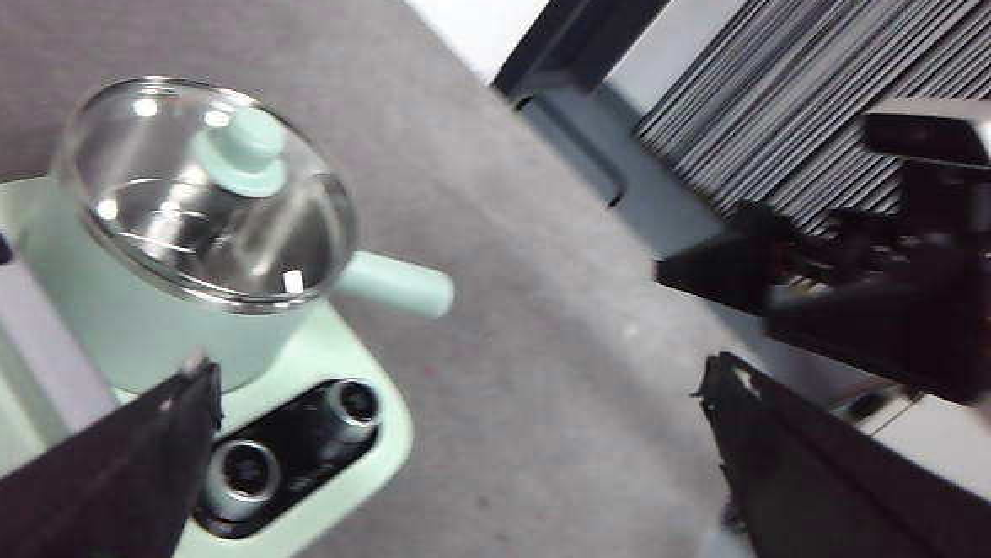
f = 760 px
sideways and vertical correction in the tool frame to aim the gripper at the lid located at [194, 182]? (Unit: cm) left by 13.7 centimetres, then down by 5.8 centimetres
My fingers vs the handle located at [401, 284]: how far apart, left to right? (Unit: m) left by 0.041 metres
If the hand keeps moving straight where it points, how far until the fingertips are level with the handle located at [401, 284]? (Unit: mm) about 329 millimetres
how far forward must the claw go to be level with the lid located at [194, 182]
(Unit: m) about 0.260 metres
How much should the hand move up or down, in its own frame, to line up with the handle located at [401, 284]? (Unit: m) down by 0.151 metres
